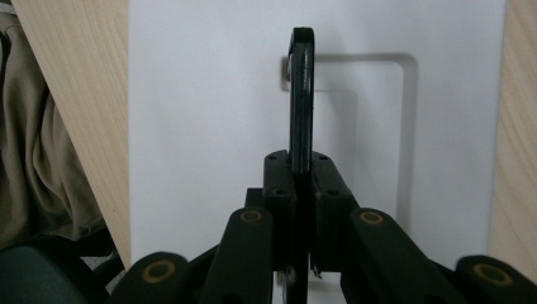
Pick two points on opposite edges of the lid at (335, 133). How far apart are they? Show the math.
Actual size ~ 23.0 cm
Edge pixels: (129, 133), (494, 133)
Size in the image = 494 - 129 = 365 px
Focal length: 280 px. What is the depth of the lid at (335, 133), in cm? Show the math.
Distance = focal length * actual size / size in the image = 280 * 23.0 / 365 = 17.6 cm
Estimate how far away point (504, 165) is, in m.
0.160
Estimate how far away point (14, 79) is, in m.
0.276
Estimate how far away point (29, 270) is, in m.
0.179
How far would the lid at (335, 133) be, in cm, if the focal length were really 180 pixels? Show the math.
Distance = focal length * actual size / size in the image = 180 * 23.0 / 365 = 11.3 cm
